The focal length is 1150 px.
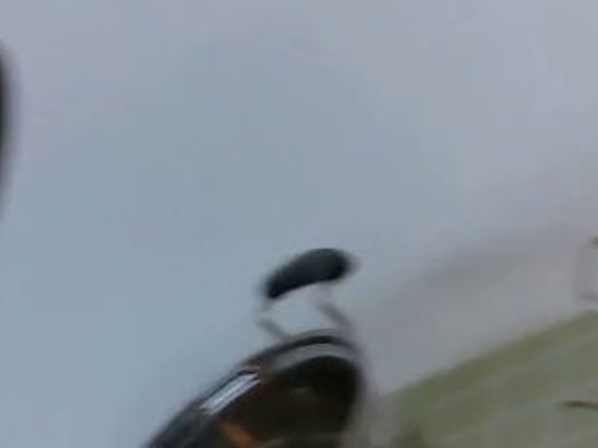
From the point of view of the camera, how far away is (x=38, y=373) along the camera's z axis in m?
0.929

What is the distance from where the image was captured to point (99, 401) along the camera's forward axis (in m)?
0.929

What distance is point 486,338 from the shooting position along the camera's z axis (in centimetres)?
77.1

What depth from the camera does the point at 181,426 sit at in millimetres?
690

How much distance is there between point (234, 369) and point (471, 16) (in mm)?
241

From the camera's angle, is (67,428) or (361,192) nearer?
(361,192)

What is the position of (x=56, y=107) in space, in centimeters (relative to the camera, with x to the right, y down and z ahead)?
(-15.8, -7.6, 75.0)

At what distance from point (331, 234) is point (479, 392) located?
0.139 metres

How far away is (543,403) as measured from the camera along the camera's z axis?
2.193 ft

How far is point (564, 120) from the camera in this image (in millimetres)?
662

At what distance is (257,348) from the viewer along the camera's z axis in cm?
83.5

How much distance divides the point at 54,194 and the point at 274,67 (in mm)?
203

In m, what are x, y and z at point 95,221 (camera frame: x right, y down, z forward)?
(-0.143, -0.002, 0.804)

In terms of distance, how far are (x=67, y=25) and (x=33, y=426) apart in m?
0.405

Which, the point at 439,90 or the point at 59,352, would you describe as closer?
the point at 439,90

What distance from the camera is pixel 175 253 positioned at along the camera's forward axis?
804mm

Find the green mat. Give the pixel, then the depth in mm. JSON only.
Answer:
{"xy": [532, 392], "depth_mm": 687}
